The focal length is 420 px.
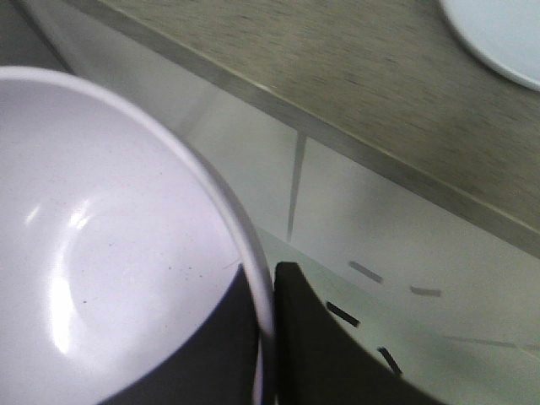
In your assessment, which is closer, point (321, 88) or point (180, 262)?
point (180, 262)

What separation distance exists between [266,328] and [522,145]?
0.908 ft

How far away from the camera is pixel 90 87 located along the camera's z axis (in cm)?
11.3

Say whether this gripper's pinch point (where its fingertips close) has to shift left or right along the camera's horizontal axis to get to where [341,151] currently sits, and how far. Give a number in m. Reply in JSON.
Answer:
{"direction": "right", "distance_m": 0.055}

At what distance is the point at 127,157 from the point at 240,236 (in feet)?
0.206

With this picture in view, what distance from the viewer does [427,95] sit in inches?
12.32

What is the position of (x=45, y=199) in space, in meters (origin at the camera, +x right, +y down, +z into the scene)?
(-0.083, 0.004, 0.155)

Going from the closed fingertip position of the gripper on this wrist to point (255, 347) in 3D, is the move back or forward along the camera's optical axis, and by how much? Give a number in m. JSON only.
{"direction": "back", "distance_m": 0.041}

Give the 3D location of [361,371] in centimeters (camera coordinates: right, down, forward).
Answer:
(1.5, 2.9, 6.8)

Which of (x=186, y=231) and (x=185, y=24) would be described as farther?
(x=185, y=24)

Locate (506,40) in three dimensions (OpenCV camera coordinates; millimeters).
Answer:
(176, -111, 314)

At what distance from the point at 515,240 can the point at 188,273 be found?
0.241 m

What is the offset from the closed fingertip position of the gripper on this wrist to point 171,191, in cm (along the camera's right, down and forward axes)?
(-3.3, -2.9, 2.2)

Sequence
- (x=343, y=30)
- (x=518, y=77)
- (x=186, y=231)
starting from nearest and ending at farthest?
(x=186, y=231), (x=518, y=77), (x=343, y=30)

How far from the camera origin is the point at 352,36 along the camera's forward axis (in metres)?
0.334

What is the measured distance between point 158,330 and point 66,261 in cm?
4.5

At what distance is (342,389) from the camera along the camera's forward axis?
6.2cm

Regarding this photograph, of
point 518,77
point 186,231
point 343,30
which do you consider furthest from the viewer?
point 343,30

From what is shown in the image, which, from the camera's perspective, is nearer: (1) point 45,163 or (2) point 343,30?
(1) point 45,163

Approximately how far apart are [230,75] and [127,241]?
205mm

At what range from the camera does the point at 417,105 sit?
0.311m

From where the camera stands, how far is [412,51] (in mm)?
326

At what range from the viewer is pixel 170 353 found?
15.1cm

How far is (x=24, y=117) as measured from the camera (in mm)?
135

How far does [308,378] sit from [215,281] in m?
0.083

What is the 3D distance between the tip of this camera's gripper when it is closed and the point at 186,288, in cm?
4.2

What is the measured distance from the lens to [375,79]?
1.049ft
